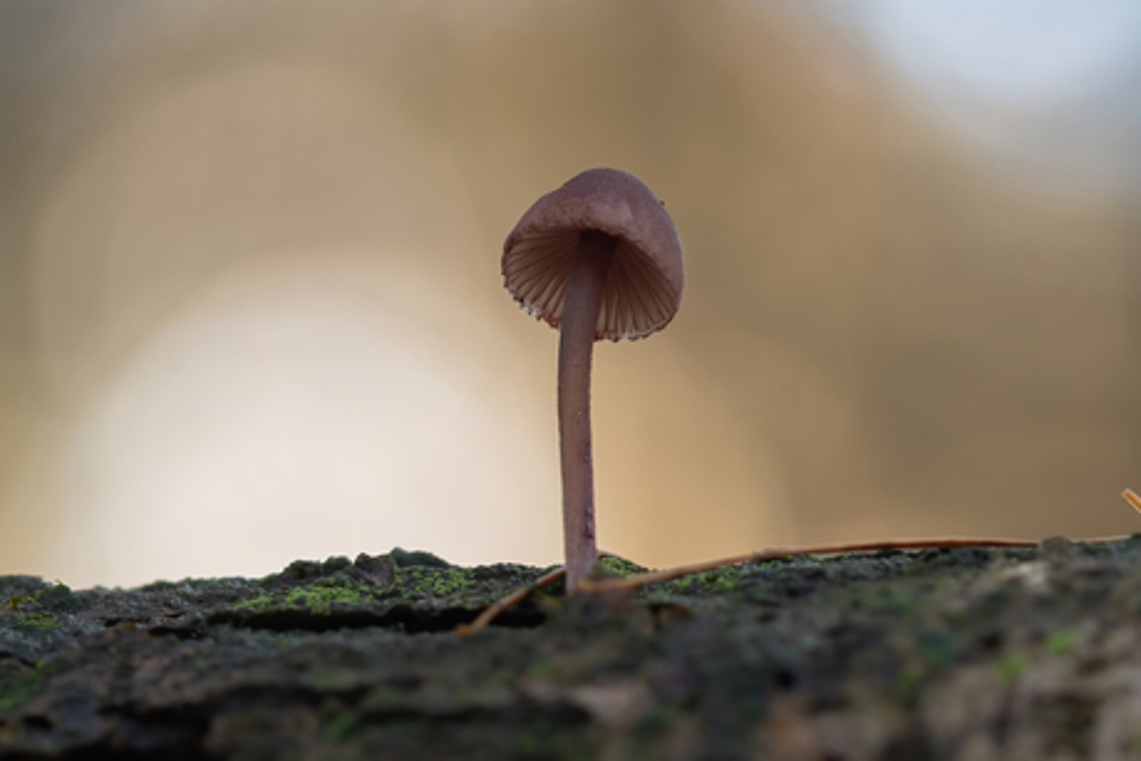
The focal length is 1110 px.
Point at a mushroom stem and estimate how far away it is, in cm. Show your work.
Pixel: (579, 400)
Edge pixels: (571, 591), (586, 231)
Size in pixels = √((586 - 571)² + (591 - 231)²) = 360 px
Real size ≈ 5.1 cm
Distance from the camera = focal length · real size / size in pixels = 1110 · 5.1 / 360 = 15.7 cm
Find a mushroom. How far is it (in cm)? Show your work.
Pixel: (594, 298)
Edge pixels: (569, 591), (603, 169)
Size in pixels = √((603 - 569)² + (591 - 169)²) = 423 px
Real size ≈ 6.2 cm
Distance from the camera = focal length · real size / size in pixels = 1110 · 6.2 / 423 = 16.3 cm
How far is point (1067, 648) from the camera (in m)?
0.088
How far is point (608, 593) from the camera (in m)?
0.111
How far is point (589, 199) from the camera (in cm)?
15.4
